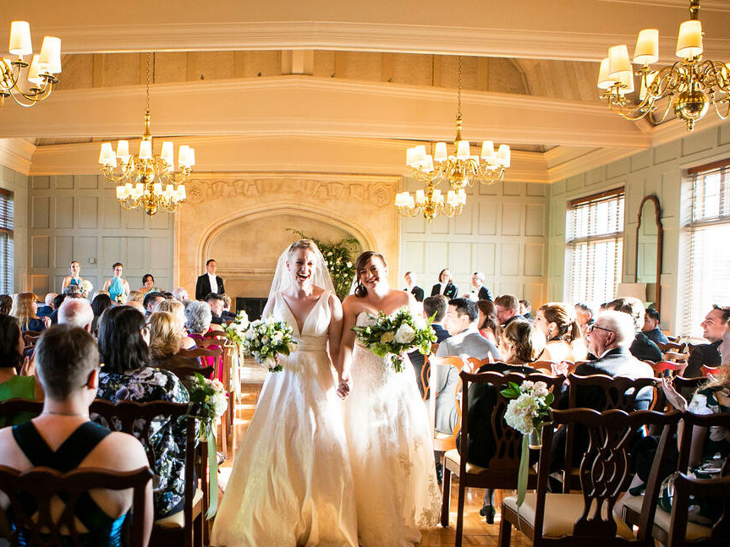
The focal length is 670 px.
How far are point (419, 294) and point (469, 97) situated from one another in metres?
3.90

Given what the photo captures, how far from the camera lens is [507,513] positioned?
293 centimetres

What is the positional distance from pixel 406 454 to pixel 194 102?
7151mm

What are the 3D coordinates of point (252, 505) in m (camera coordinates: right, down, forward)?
(-0.57, 1.18, 3.39)

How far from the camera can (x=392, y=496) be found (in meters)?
3.57

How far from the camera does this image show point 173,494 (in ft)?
8.62

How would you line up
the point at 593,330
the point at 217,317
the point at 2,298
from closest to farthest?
the point at 593,330, the point at 2,298, the point at 217,317

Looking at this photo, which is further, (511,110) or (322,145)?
(322,145)

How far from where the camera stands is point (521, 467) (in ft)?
9.35

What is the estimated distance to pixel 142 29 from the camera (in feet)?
19.2

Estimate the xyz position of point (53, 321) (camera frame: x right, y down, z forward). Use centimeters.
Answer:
(-327, 51, 694)

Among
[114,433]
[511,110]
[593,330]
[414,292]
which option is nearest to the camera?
[114,433]

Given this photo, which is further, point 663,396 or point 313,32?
point 313,32

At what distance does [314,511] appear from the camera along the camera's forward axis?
11.2 ft

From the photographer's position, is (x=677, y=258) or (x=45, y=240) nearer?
(x=677, y=258)

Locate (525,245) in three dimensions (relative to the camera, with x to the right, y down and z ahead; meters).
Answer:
(3.24, -0.56, 13.50)

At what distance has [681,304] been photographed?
29.5 ft

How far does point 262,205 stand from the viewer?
13.3 metres

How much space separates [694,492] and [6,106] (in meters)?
10.2

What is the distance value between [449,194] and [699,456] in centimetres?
757

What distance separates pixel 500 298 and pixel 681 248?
12.9ft

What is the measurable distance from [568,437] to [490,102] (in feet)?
24.3

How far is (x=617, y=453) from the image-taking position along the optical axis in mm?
2427
